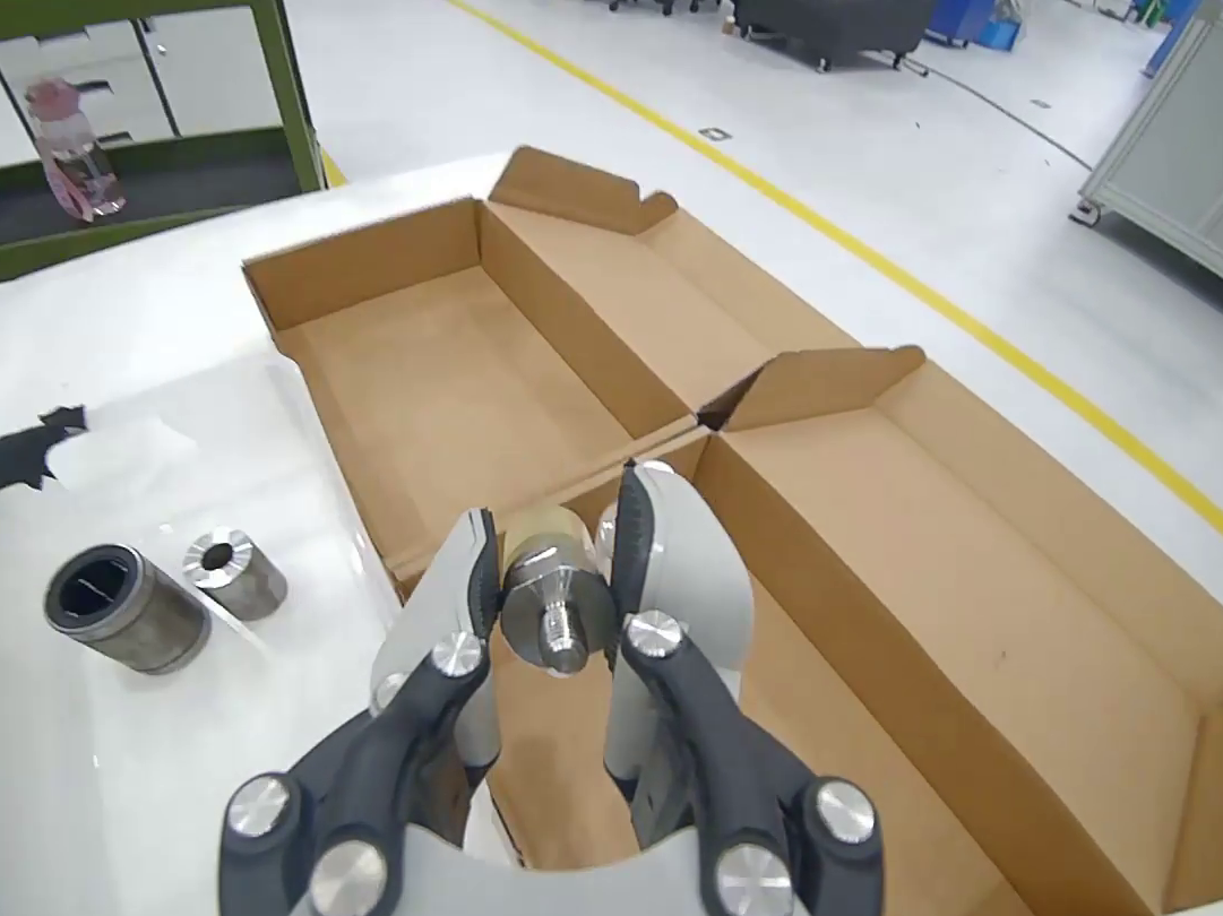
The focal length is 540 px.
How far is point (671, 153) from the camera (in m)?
2.037
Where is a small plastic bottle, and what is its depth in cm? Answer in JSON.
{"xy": [78, 171], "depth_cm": 86.3}
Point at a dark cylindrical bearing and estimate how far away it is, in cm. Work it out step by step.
Pixel: (88, 597)
Opposite edges: (106, 654), (151, 563)
Size in the image = √((151 − 106)² + (654 − 563)²) = 102 px
Physical size ≈ 5.2 cm
Depth = focal length × physical size ÷ size in the image = 540 × 5.2 ÷ 102 = 27.5 cm
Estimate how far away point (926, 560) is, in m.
0.313
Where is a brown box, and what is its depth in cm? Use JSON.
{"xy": [1074, 746], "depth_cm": 24.8}
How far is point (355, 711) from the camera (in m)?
0.306
